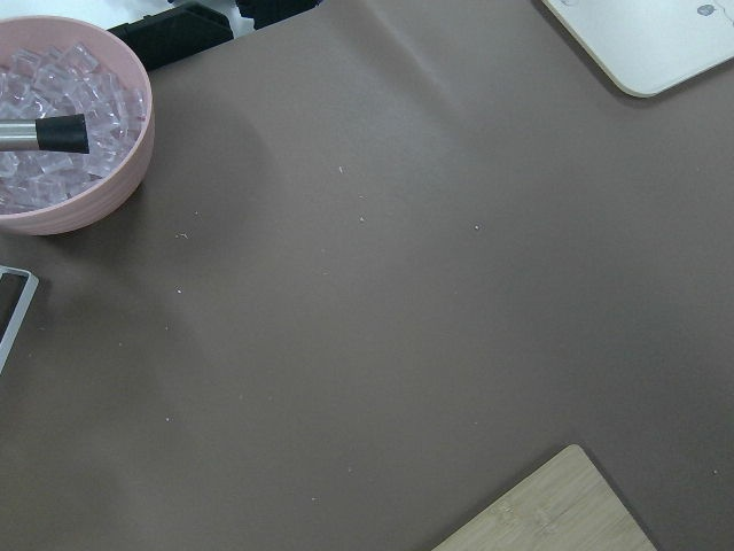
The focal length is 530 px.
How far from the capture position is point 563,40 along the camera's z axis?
0.633 meters

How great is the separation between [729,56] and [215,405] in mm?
711

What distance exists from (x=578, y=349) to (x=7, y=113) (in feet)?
1.771

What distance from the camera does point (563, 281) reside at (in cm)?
51.1

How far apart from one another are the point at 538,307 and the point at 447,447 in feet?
0.514

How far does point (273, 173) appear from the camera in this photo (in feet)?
1.725

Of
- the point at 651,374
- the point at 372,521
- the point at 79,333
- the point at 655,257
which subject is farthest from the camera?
the point at 655,257

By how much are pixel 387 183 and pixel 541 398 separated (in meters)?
0.250

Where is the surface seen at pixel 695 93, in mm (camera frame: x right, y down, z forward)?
(383, -216, 621)

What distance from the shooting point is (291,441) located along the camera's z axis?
433 mm

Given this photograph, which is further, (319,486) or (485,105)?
(485,105)

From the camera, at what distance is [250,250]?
493 millimetres

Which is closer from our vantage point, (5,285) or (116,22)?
(5,285)

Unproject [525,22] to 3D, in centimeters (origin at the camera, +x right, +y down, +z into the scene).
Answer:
(18.9, -30.7, 63.8)

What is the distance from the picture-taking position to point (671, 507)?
1.444 feet

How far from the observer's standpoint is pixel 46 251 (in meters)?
0.474

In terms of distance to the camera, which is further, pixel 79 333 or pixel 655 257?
pixel 655 257

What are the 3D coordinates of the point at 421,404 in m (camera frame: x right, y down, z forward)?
(0.046, 0.107, 0.454)

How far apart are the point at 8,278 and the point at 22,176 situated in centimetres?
8.8

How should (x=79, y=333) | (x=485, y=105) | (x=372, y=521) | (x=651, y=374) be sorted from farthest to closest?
(x=485, y=105)
(x=651, y=374)
(x=79, y=333)
(x=372, y=521)

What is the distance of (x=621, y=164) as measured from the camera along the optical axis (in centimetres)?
57.0

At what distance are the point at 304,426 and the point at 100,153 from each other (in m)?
0.290

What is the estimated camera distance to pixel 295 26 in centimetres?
60.1
